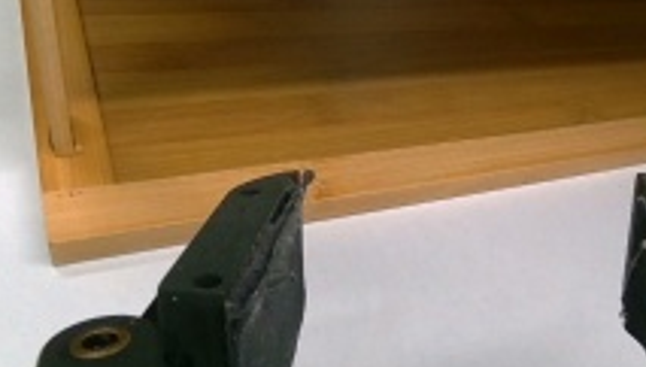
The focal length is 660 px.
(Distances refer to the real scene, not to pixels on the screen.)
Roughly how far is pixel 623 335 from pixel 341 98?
0.450 ft

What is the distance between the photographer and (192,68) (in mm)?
265

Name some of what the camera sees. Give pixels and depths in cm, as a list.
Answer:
- bottom shelf [453, 56]: 30.1 cm

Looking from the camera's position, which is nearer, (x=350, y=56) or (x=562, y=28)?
(x=350, y=56)

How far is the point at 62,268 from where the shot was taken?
0.20m

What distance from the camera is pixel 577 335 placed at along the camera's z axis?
19.8cm

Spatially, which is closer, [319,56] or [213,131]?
[213,131]

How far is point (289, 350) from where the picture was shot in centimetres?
9.3

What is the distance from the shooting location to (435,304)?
200mm

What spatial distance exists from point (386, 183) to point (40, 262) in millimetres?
107

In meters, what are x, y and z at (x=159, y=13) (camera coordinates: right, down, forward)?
(-0.068, -0.071, 0.289)

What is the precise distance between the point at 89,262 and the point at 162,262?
2.0cm

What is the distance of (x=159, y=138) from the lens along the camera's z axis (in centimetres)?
23.3

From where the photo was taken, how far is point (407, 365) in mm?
184

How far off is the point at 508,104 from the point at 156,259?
0.525ft

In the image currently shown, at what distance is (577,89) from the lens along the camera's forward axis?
29.6 cm

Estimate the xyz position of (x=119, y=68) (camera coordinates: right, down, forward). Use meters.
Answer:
(-0.074, -0.043, 0.258)

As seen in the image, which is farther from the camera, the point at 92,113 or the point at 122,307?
the point at 92,113
